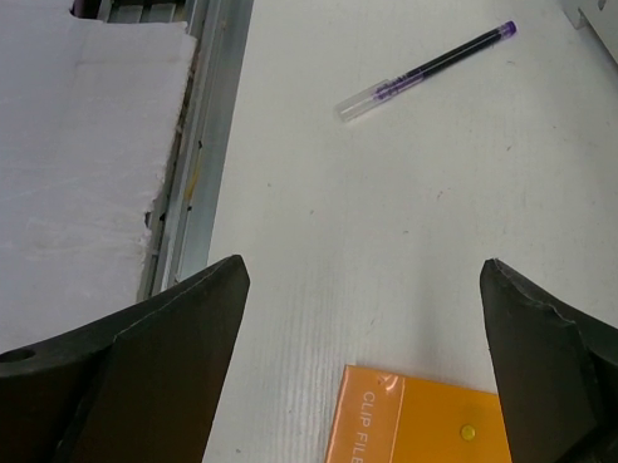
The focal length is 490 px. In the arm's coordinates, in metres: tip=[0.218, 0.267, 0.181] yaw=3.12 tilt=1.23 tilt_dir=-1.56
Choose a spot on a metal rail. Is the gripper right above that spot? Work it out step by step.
Metal rail: at (214, 97)
Spot straight below the gripper: (398, 333)
Gap right in the image ≈ -0.146 m
Gap up in the image ≈ 0.184 m
Image right, in the arm's axes = (cos(yaw), sin(yaw)) = (cos(3.12), sin(3.12)) = (-1.000, 0.022)
Image up, in the arm's axes = (-sin(yaw), cos(yaw)) = (-0.022, -1.000)
Move = gap right × image right + gap up × image up = -0.146 × (-1.000, 0.022) + 0.184 × (-0.022, -1.000) = (0.142, -0.187) m
Goal = tip + move = (0.218, 0.267) + (0.142, -0.187) = (0.360, 0.080) m
Length of the move = √(0.142² + (-0.187)²) = 0.235 m
Lined up (within 0.02 m)? 0.235 ≥ 0.02, so no
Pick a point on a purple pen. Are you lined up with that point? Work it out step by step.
Purple pen: at (427, 70)
Spot straight below the gripper: (398, 333)
Gap right in the image ≈ 0.022 m
Gap up in the image ≈ 0.182 m
Image right, in the arm's axes = (cos(yaw), sin(yaw)) = (cos(3.12), sin(3.12)) = (-1.000, 0.022)
Image up, in the arm's axes = (-sin(yaw), cos(yaw)) = (-0.022, -1.000)
Move = gap right × image right + gap up × image up = 0.022 × (-1.000, 0.022) + 0.182 × (-0.022, -1.000) = (-0.026, -0.182) m
Goal = tip + move = (0.218, 0.267) + (-0.026, -0.182) = (0.192, 0.085) m
Length of the move = √((-0.026)² + (-0.182)²) = 0.184 m
Lined up (within 0.02 m)? 0.184 ≥ 0.02, so no
